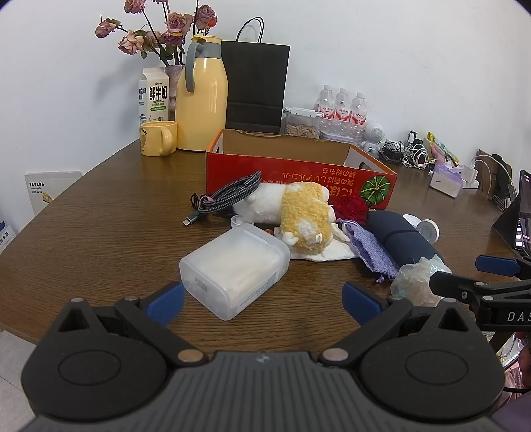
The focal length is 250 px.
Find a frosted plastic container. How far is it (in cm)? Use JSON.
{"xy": [234, 269], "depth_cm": 19.5}
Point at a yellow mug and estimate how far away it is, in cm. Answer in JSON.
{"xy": [158, 138], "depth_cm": 53.0}
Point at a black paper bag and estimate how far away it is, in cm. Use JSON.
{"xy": [256, 86], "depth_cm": 66.5}
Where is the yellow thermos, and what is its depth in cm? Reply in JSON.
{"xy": [202, 96], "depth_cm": 54.4}
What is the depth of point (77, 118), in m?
0.73
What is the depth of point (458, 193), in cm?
57.5
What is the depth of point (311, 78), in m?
0.75
